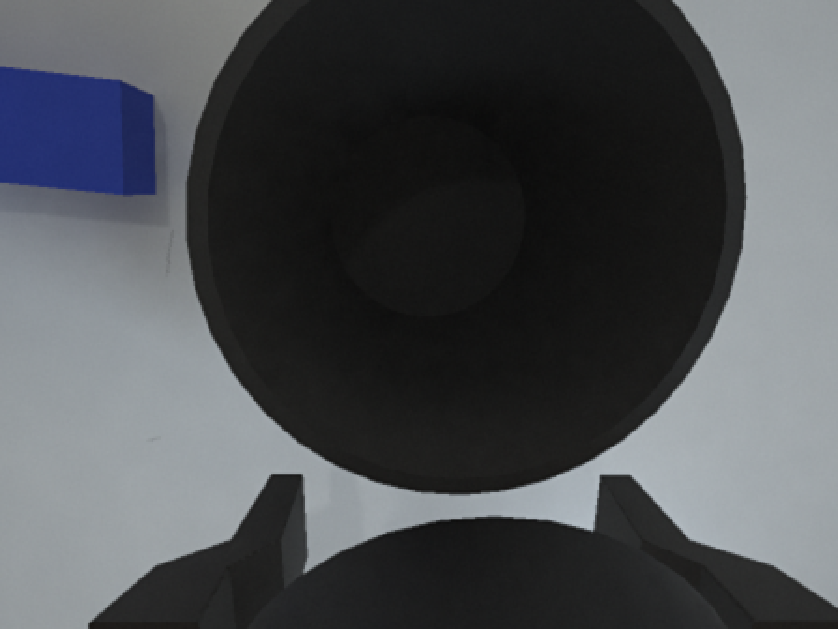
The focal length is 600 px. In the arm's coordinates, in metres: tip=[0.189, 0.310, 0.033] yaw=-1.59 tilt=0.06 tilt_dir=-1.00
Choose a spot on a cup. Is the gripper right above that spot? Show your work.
Cup: at (464, 204)
Spot straight below the gripper: (429, 426)
Offset right in the picture ~ 0.008 m
Offset up in the picture ~ 0.063 m
Picture right, in the arm's axes = (cos(yaw), sin(yaw)) = (cos(-1.59), sin(-1.59)) = (-0.019, -1.000)
Picture up, in the arm's axes = (-sin(yaw), cos(yaw)) = (1.000, -0.019)
Move = offset right * picture right + offset up * picture up = 0.008 * (-0.019, -1.000) + 0.063 * (1.000, -0.019) = (0.063, -0.009) m
Target = tip + move = (0.189, 0.310) + (0.063, -0.009) = (0.252, 0.301) m
Length of the move = sqrt(0.063**2 + (-0.009)**2) = 0.064 m
Lined up (within 0.02 m)? 0.064 >= 0.02, so no
